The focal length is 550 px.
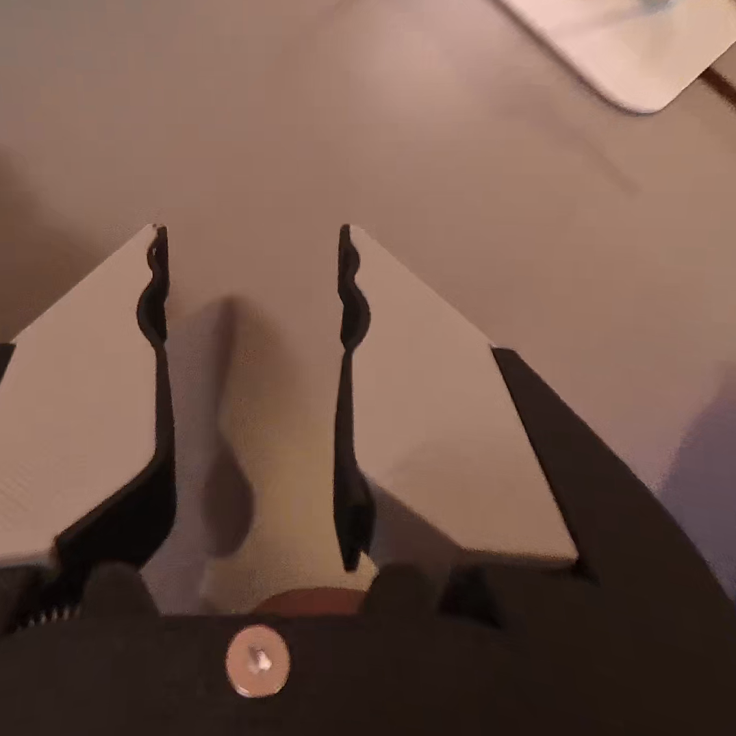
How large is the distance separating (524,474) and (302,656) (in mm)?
38

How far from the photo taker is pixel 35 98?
0.175 meters

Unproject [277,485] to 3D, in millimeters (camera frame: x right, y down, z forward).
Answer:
(-31, 36, 179)

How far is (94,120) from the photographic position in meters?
0.183

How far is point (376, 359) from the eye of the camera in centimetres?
9.4

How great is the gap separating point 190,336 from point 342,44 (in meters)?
0.165

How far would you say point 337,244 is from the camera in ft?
0.700

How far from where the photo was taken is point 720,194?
12.54 inches

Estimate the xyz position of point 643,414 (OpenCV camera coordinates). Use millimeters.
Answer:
(103, 15, 251)

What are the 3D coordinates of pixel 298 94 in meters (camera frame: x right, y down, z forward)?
(-0.031, -0.121, 0.226)

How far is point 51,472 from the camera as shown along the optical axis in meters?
0.067

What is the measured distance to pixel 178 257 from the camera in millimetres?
184

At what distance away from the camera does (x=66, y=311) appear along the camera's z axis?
0.090 metres

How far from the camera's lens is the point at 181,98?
20.1 centimetres
